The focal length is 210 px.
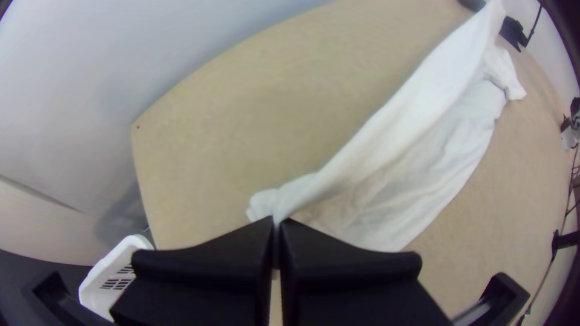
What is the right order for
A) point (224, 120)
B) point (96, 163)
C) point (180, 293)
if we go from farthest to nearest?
1. point (96, 163)
2. point (224, 120)
3. point (180, 293)

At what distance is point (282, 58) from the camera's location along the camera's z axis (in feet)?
1.045

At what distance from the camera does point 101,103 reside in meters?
0.296

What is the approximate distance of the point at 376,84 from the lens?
26.2 centimetres

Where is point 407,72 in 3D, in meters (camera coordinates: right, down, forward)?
(0.210, -0.151, 0.257)

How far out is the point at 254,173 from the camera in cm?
26.0

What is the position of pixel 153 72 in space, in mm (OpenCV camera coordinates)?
(-238, -186, 328)

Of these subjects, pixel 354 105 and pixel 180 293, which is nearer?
pixel 180 293

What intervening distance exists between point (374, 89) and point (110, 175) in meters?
0.629

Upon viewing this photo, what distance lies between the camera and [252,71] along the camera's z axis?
32.2 cm

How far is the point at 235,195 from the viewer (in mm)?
256

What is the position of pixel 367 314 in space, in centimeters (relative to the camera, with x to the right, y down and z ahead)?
(1.9, 3.0, 3.2)

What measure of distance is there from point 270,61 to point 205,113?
0.140 meters

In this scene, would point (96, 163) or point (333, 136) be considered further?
point (96, 163)

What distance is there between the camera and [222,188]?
264 mm

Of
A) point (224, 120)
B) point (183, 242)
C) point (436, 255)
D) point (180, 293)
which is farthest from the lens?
point (224, 120)

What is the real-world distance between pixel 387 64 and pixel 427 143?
0.146 metres

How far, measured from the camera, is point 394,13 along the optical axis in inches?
12.30

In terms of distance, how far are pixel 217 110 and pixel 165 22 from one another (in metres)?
0.202

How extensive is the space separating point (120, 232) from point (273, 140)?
0.797 meters

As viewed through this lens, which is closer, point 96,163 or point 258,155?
point 258,155

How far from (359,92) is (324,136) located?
0.089 m

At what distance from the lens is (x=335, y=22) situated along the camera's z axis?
330mm
